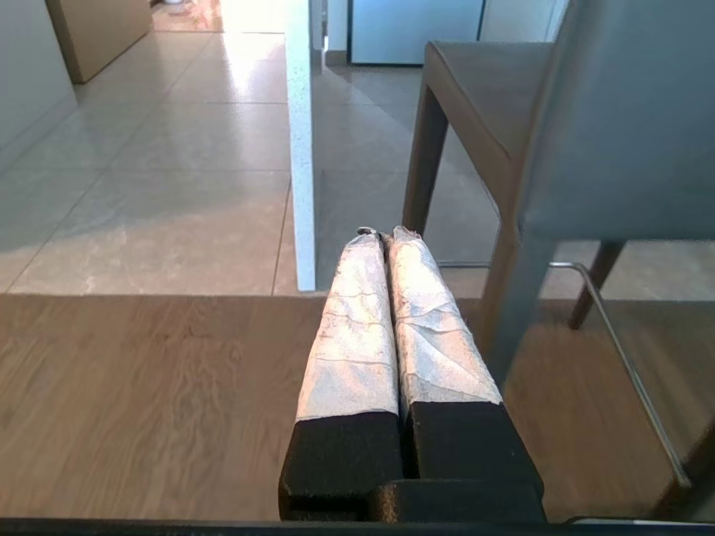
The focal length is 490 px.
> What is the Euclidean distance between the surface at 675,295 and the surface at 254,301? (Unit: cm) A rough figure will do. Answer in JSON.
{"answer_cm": 99}
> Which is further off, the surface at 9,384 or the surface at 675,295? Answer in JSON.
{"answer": "surface at 675,295"}
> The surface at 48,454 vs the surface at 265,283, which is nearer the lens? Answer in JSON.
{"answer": "surface at 48,454"}
